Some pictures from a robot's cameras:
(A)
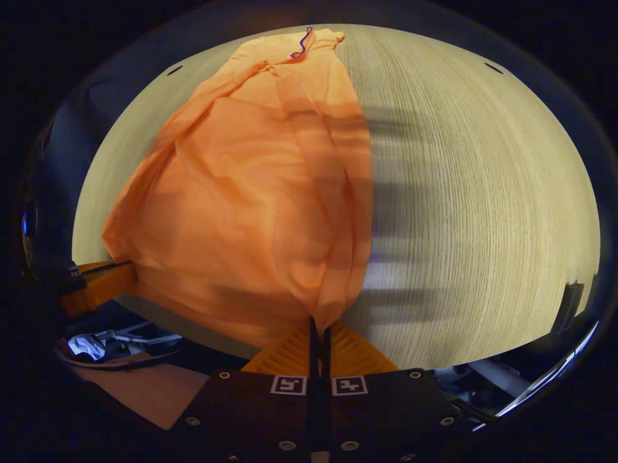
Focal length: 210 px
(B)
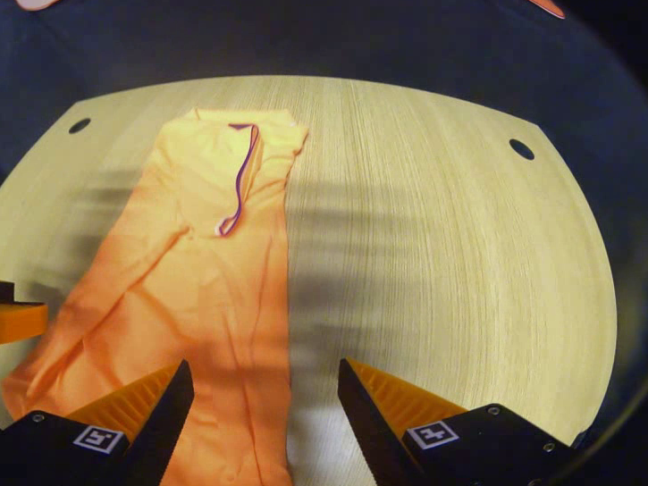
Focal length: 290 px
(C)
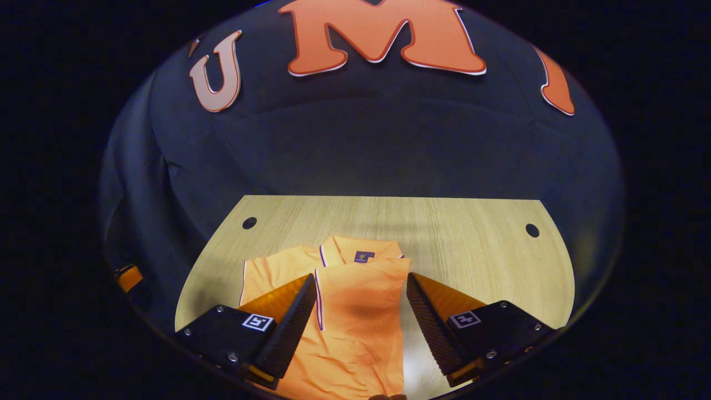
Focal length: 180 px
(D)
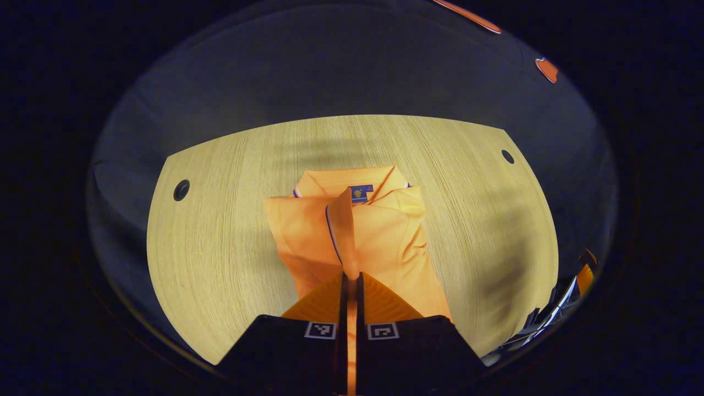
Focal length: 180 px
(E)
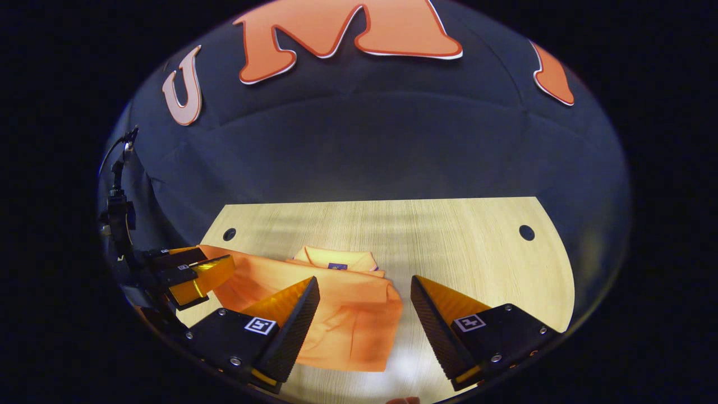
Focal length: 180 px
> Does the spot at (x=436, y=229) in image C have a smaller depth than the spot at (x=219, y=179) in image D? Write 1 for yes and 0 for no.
0
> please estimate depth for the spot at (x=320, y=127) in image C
35.2 cm
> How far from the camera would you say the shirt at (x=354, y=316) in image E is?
25.0 cm
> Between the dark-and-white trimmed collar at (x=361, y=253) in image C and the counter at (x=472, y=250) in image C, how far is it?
24.7 cm
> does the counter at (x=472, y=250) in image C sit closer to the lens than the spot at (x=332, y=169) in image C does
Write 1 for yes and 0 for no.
1
